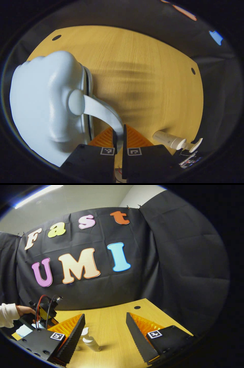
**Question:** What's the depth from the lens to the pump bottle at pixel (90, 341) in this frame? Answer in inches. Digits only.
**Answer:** 8.0

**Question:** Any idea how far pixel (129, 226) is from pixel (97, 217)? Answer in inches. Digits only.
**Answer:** 15.8

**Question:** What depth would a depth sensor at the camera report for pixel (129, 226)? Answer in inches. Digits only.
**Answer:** 33.1

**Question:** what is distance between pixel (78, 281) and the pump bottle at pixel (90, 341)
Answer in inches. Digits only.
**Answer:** 24.3

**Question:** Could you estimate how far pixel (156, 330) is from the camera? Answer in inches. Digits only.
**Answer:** 2.9

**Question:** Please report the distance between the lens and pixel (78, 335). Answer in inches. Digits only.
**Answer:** 3.1

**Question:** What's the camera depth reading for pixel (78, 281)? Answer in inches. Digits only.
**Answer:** 27.4

